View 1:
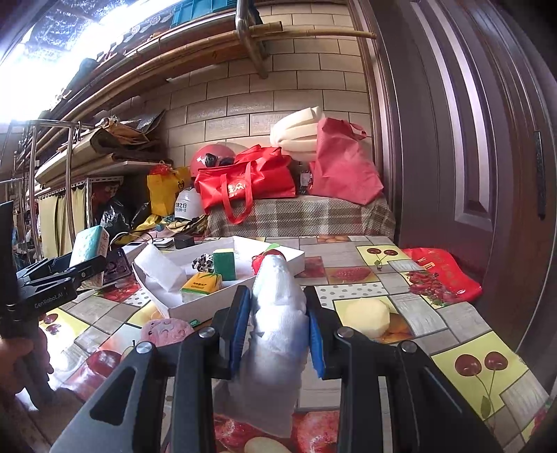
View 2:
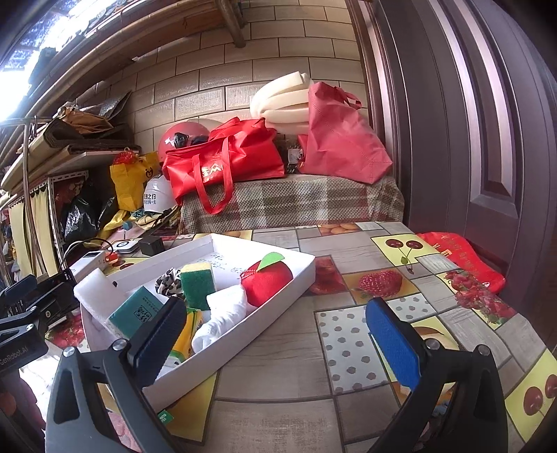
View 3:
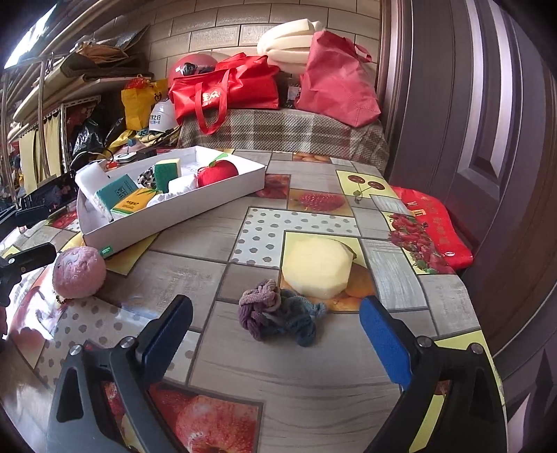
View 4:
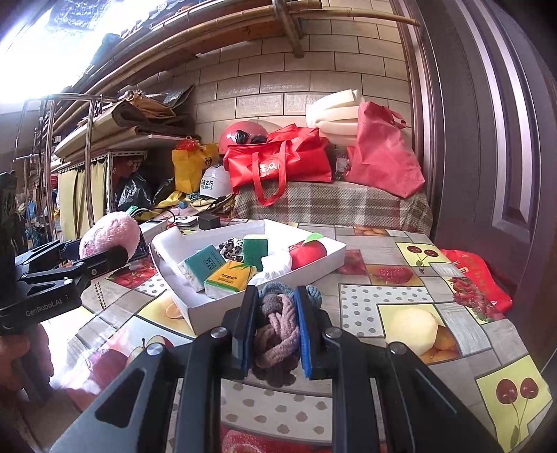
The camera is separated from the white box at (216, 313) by 228 millimetres.
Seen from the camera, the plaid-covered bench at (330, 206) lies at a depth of 734 millimetres.
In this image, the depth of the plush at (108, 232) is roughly 143 millimetres.
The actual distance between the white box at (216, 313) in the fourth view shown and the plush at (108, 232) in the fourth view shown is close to 146 millimetres.
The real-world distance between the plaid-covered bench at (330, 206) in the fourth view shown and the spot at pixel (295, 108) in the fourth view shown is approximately 615 millimetres.
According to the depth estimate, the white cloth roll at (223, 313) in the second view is 207 millimetres from the camera.
